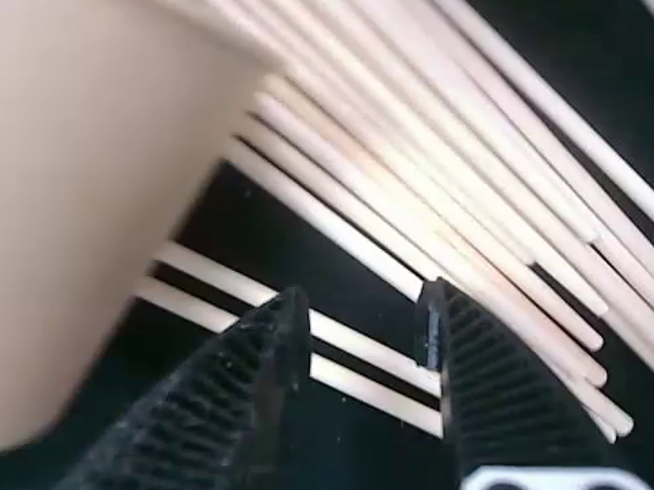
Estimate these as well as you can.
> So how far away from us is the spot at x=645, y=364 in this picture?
169mm
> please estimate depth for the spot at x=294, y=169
154mm
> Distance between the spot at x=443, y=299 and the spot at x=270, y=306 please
35mm
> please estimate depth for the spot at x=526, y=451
86mm
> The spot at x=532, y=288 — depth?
162mm
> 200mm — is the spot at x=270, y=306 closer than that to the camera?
yes
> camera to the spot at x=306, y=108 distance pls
152mm
